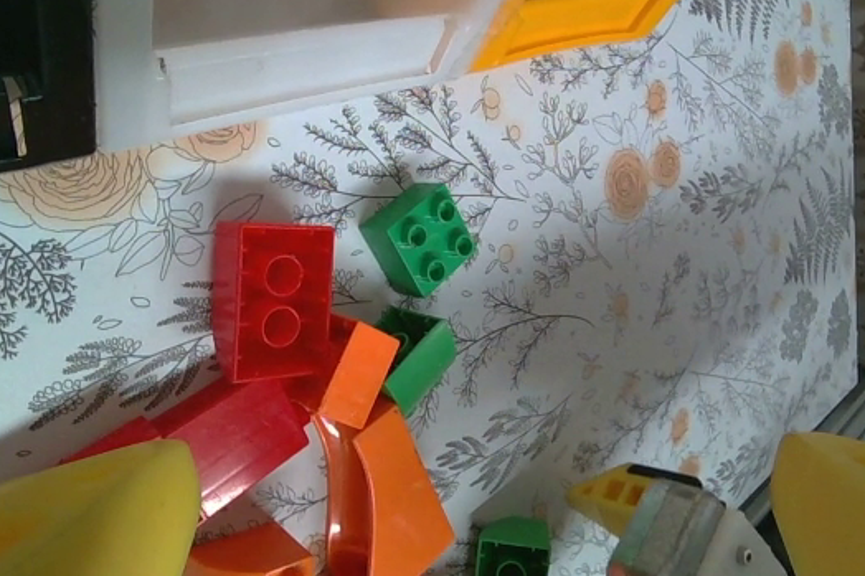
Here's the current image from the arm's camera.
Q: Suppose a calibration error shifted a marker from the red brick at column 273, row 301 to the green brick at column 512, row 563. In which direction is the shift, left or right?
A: Right
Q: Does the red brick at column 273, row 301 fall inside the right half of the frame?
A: No
